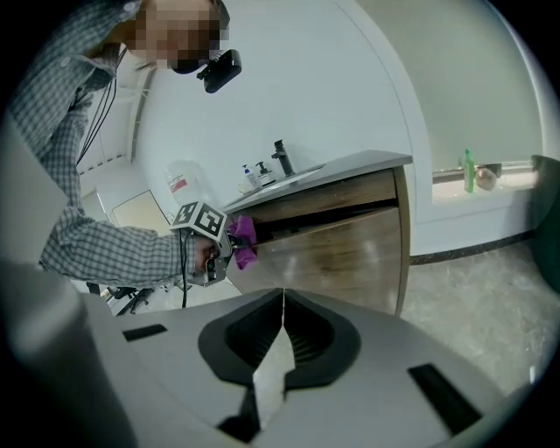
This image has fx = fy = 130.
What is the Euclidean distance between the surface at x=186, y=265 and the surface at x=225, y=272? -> About 3.5 inches, straight-line.
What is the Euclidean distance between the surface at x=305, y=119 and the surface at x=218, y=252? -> About 27.1 inches, straight-line.
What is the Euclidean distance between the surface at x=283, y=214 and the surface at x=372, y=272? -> About 10.3 inches, straight-line.
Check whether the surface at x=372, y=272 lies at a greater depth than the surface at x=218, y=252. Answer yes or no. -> Yes
